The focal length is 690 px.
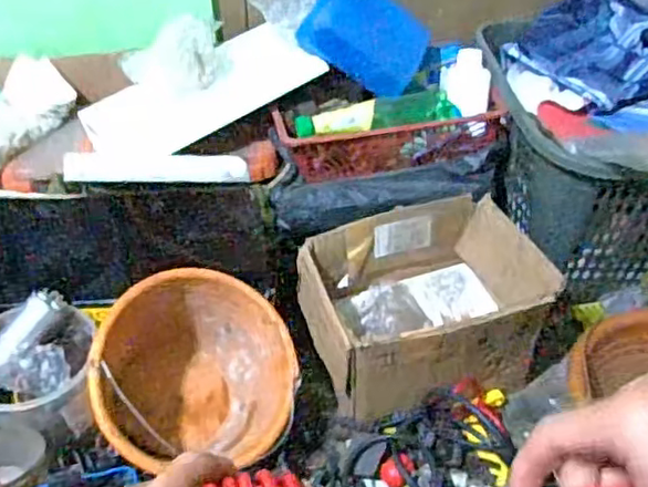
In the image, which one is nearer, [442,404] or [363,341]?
[363,341]

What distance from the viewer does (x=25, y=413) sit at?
0.850 metres

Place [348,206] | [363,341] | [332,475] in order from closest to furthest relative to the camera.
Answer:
1. [363,341]
2. [332,475]
3. [348,206]

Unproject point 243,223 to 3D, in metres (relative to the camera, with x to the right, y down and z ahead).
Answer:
(-0.119, -0.030, 1.024)

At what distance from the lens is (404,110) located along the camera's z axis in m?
1.002

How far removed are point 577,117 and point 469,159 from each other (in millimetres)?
169

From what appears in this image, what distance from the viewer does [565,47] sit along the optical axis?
3.599ft

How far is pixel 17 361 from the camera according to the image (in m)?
0.852

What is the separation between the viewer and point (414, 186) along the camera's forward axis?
1020mm

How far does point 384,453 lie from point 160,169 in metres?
0.454

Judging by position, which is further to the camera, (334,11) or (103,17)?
(103,17)

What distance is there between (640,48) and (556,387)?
0.535 metres

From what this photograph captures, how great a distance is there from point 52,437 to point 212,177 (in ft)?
1.280

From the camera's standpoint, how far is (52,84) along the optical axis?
1043mm

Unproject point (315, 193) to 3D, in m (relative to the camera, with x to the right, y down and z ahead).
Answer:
(-0.012, -0.074, 1.014)

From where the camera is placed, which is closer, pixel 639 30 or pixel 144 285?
pixel 144 285

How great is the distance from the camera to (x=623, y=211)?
0.938 meters

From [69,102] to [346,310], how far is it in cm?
52.8

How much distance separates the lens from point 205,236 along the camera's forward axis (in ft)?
3.339

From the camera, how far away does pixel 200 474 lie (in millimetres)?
332

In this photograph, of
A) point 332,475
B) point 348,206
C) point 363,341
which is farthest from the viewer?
point 348,206

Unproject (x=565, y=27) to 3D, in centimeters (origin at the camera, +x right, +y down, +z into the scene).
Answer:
(39.0, -34.9, 111.2)

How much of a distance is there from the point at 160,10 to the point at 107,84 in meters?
0.140
